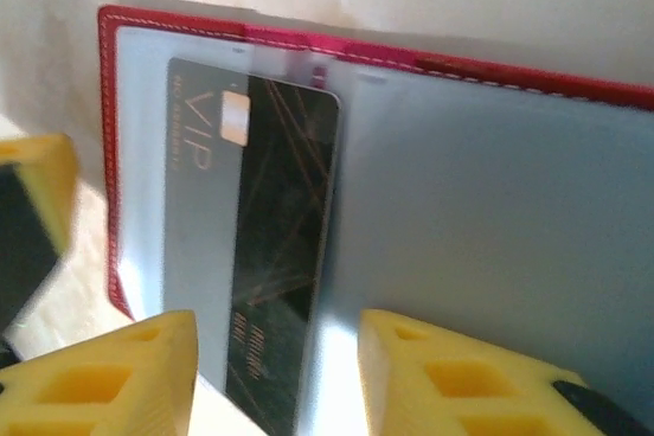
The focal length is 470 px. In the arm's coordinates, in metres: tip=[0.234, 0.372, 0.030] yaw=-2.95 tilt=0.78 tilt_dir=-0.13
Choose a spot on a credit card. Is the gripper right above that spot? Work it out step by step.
Credit card: at (275, 200)
Spot straight below the gripper: (319, 306)
Offset right in the picture ≈ -0.013 m
Offset up in the picture ≈ 0.022 m
Picture right, in the arm's axes = (cos(yaw), sin(yaw)) = (cos(-2.95), sin(-2.95)) = (-0.982, -0.190)
Picture up, in the arm's axes = (-sin(yaw), cos(yaw)) = (0.190, -0.982)
Move = offset right · picture right + offset up · picture up = -0.013 · (-0.982, -0.190) + 0.022 · (0.190, -0.982) = (0.017, -0.019) m
New position = tip + move = (0.234, 0.372) + (0.017, -0.019) = (0.251, 0.353) m
Distance to move = √(0.017² + (-0.019)²) = 0.025 m
Lined up (within 0.02 m)? 0.025 ≥ 0.02, so no
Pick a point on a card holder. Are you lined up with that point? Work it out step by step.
Card holder: at (488, 211)
Spot straight below the gripper: (319, 306)
Offset right in the picture ≈ 0.032 m
Offset up in the picture ≈ 0.029 m
Picture right, in the arm's axes = (cos(yaw), sin(yaw)) = (cos(-2.95), sin(-2.95)) = (-0.982, -0.190)
Picture up, in the arm's axes = (-sin(yaw), cos(yaw)) = (0.190, -0.982)
Move = offset right · picture right + offset up · picture up = 0.032 · (-0.982, -0.190) + 0.029 · (0.190, -0.982) = (-0.026, -0.035) m
New position = tip + move = (0.234, 0.372) + (-0.026, -0.035) = (0.208, 0.337) m
Distance to move = √((-0.026)² + (-0.035)²) = 0.044 m
Lined up (within 0.02 m)? 0.044 ≥ 0.02, so no
